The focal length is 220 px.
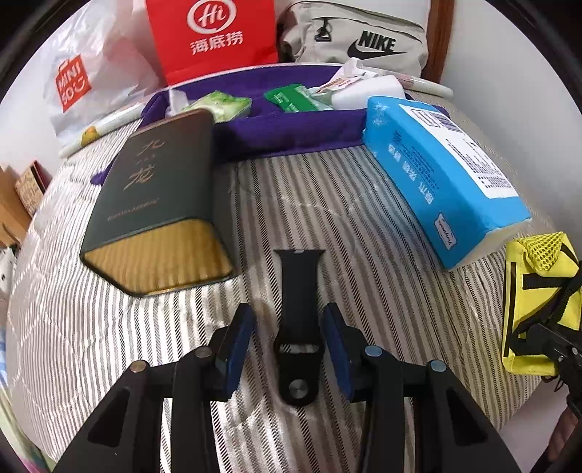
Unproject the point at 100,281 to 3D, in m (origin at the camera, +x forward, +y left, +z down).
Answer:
(0.134, 0.153, 0.023)

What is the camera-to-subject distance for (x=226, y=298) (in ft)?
0.425

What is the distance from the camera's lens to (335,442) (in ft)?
0.286

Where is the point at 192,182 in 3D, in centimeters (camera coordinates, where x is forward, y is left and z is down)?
(9.1, 4.3, -3.2)

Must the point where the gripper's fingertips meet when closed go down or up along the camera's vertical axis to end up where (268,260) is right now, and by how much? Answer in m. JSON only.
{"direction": "up", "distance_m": 0.030}

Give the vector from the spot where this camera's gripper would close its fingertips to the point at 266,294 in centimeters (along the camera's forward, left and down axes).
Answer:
(0.0, 1.2, -1.0)

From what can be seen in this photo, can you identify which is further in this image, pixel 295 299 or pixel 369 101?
pixel 369 101

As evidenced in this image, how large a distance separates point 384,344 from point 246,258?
10.1 cm

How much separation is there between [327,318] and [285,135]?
0.504 ft

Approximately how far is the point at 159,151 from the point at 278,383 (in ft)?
0.484

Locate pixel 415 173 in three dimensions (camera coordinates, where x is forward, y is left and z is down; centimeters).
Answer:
(13.8, -9.4, -5.8)

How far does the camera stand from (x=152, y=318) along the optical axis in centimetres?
12.2

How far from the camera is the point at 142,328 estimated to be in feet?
0.388

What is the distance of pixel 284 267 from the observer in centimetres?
13.9

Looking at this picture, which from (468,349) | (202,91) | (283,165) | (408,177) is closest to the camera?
(468,349)

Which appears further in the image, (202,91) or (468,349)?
(202,91)

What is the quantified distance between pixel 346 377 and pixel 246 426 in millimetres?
70

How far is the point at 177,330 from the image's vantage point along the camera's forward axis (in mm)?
119

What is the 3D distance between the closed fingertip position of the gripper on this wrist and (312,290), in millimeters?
19

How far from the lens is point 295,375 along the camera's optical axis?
10.8 centimetres

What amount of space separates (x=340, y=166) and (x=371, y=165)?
0.103 ft

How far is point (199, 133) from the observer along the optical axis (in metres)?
0.116

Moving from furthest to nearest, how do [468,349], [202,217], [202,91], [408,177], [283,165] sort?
[202,91], [283,165], [408,177], [468,349], [202,217]

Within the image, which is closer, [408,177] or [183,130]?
[183,130]

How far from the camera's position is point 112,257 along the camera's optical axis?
0.086 m

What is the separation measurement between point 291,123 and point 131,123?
1.082 ft

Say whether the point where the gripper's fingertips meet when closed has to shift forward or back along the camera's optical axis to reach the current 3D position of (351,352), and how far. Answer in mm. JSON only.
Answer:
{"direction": "back", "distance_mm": 52}
